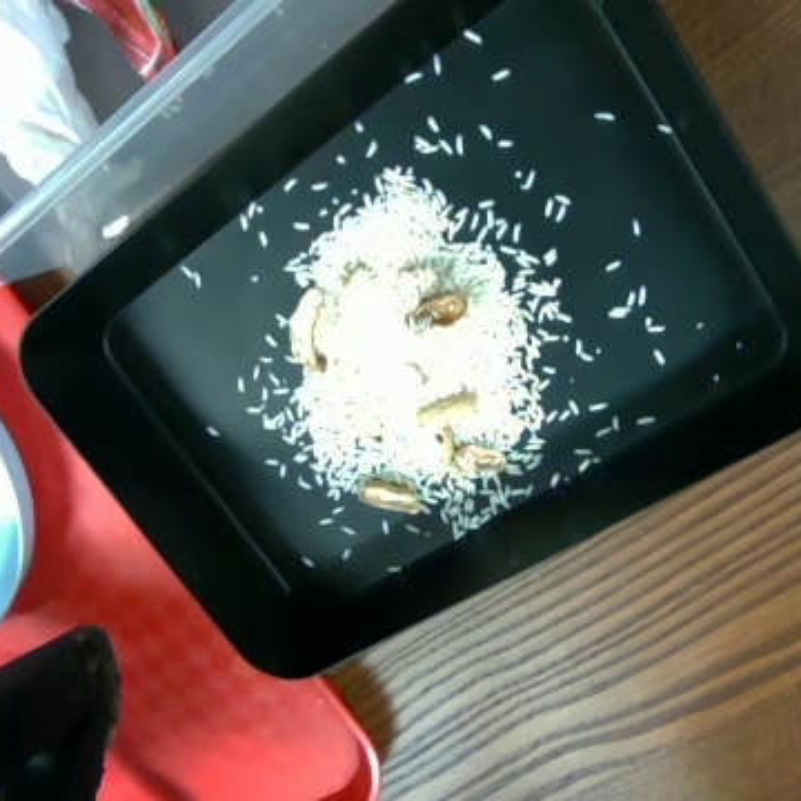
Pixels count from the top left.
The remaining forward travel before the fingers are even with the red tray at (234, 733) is 197 mm.
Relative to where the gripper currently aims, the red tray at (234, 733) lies 121 mm to the left and 245 mm down.
